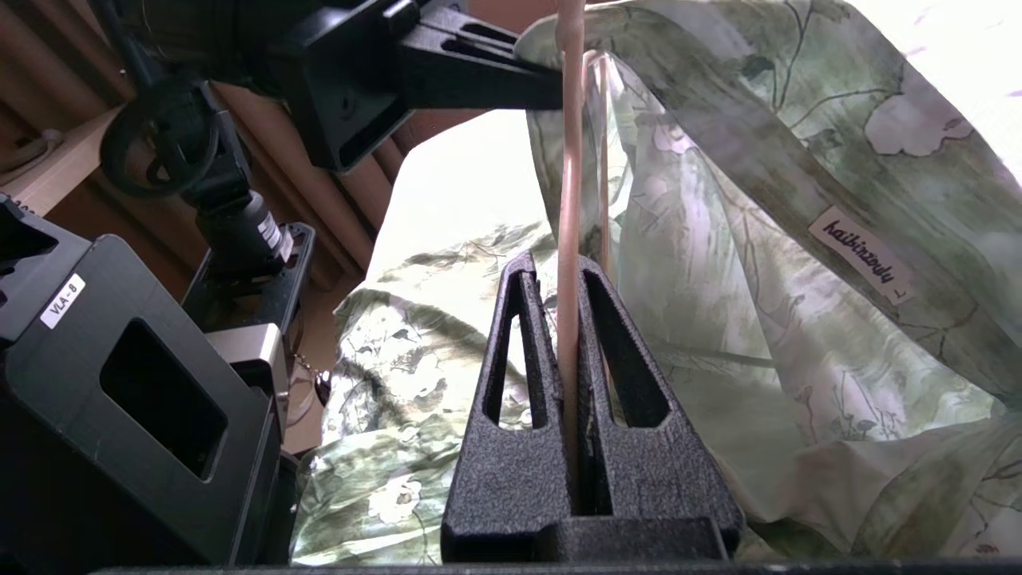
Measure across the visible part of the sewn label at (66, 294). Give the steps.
Actual size ~ 3.7 cm
Opposite edges: (45, 324), (80, 277)
Size in pixels = sqrt((80 - 45)**2 + (324 - 277)**2) = 59 px
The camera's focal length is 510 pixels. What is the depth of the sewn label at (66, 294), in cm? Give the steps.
Distance = focal length * actual size / size in pixels = 510 * 3.7 / 59 = 32.0 cm
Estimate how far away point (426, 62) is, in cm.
19.4
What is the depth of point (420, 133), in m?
1.64
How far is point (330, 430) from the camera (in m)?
0.47
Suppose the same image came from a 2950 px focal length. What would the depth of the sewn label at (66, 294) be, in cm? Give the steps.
Distance = focal length * actual size / size in pixels = 2950 * 3.7 / 59 = 185.0 cm
